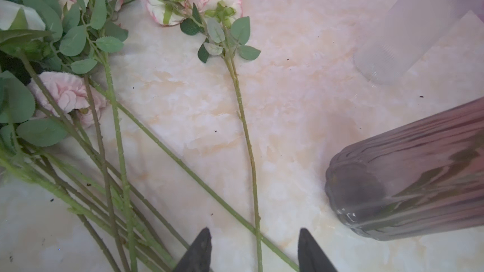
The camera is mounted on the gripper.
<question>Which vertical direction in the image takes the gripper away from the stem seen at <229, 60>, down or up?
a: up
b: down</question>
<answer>b</answer>
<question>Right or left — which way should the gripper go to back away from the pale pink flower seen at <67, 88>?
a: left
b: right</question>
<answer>b</answer>
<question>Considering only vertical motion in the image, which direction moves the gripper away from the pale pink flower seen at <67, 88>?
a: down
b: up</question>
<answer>a</answer>
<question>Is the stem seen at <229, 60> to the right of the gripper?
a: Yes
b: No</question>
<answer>b</answer>
